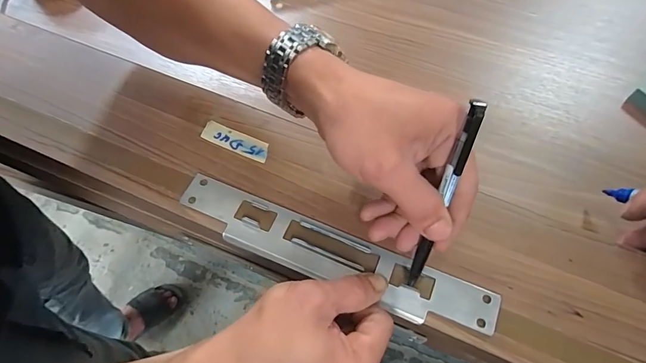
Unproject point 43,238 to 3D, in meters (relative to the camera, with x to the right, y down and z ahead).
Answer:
(-0.464, 0.095, 0.629)

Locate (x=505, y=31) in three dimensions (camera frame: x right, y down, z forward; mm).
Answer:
(227, -188, 473)

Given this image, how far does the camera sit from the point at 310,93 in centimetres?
23.5

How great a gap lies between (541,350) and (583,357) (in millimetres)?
29

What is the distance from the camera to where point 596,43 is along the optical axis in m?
0.46

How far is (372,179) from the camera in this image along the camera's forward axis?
0.22 metres

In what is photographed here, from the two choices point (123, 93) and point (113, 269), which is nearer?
point (123, 93)

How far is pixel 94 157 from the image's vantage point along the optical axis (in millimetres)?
327

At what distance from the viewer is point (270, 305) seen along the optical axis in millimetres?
237

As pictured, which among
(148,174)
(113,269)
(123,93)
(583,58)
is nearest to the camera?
(148,174)

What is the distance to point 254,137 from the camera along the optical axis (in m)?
0.34

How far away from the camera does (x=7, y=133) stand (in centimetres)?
33.7

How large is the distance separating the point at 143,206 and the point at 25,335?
28.1 cm

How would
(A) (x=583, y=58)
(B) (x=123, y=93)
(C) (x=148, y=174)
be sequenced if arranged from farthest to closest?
(A) (x=583, y=58)
(B) (x=123, y=93)
(C) (x=148, y=174)

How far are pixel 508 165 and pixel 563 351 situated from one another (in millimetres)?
177

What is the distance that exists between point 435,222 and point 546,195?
19.8 centimetres

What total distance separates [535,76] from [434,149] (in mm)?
283

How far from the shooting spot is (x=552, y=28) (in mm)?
475

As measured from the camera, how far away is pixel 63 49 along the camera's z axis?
0.39m

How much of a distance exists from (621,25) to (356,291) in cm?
49.8

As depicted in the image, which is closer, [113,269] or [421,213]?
[421,213]

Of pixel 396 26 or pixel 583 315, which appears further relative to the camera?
pixel 396 26

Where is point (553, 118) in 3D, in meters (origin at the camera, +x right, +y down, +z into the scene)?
(0.248, -0.068, 0.407)
